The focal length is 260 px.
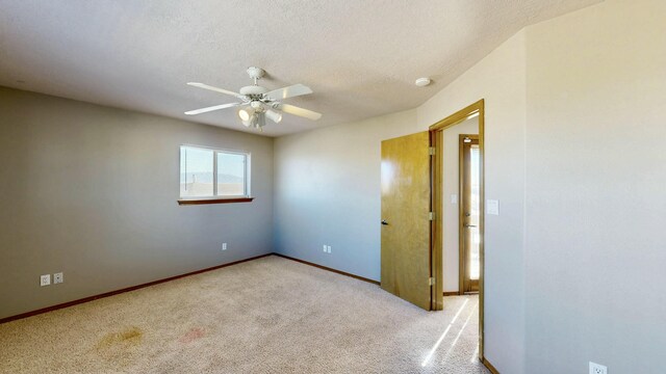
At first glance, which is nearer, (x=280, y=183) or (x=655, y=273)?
(x=655, y=273)

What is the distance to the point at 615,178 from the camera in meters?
1.38

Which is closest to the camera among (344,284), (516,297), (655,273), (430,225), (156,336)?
(655,273)

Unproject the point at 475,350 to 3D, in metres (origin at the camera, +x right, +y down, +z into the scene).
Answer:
(1.22, 1.41, 2.20)

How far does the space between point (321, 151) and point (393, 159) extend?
1510 millimetres

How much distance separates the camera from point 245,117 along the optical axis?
218cm

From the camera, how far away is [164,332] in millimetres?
2441

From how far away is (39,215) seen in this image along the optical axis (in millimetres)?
2809

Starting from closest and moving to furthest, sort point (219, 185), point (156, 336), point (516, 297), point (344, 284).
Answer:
point (516, 297) < point (156, 336) < point (344, 284) < point (219, 185)

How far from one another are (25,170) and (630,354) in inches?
202

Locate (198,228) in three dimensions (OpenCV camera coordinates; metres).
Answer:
(-2.18, 0.66, 4.14)

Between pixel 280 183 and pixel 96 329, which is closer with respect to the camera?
pixel 96 329

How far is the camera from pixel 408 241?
3.19 meters

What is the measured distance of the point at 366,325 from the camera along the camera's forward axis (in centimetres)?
260

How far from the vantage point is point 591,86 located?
4.75ft

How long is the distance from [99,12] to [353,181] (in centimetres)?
320

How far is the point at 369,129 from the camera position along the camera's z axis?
386 cm

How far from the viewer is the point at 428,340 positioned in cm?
235

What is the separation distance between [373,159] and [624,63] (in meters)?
2.66

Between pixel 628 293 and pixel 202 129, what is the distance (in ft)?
16.0

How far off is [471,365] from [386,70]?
252 centimetres

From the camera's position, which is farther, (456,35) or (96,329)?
(96,329)

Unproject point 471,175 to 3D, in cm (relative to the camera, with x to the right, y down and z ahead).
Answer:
(184, -16, 339)
